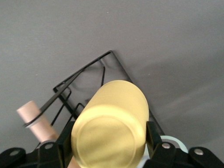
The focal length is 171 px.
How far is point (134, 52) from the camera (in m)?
0.300
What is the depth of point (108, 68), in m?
0.307
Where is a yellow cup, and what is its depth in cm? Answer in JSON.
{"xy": [111, 127], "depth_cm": 12.5}
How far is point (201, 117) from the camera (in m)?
0.327
